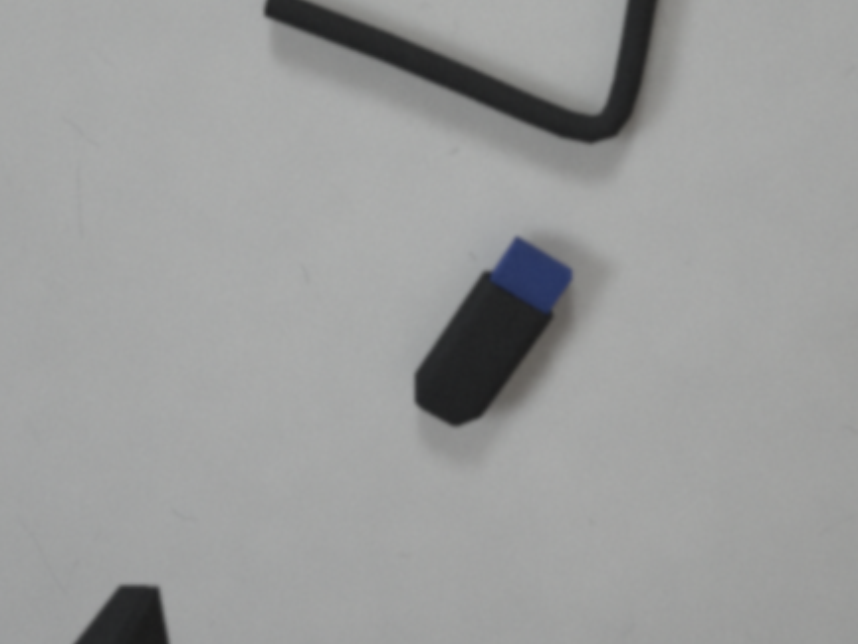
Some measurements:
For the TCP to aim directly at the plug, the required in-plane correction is 0.9 cm to the left and 0.4 cm up.
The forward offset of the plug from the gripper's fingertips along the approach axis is 9.7 cm.
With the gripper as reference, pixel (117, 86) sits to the left.
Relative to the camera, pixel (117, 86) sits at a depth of 22.0 cm.
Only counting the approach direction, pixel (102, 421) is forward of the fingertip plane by 11.1 cm.
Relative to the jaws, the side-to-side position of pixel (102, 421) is 11.5 cm to the left.
